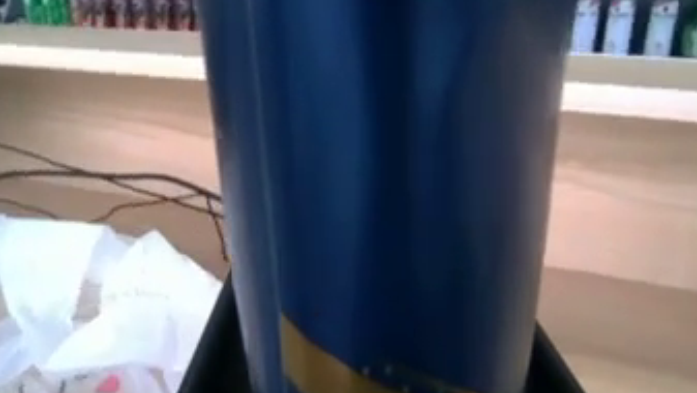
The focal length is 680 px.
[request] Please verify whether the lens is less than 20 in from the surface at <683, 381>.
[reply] yes
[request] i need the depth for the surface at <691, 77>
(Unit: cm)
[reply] That's 46.3 cm.
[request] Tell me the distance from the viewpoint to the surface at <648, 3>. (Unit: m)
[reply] Roughly 1.951 m.
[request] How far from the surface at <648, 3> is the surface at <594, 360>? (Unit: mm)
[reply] Best guess: 1759 mm.
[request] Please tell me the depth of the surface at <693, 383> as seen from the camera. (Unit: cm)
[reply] The depth is 42.4 cm.
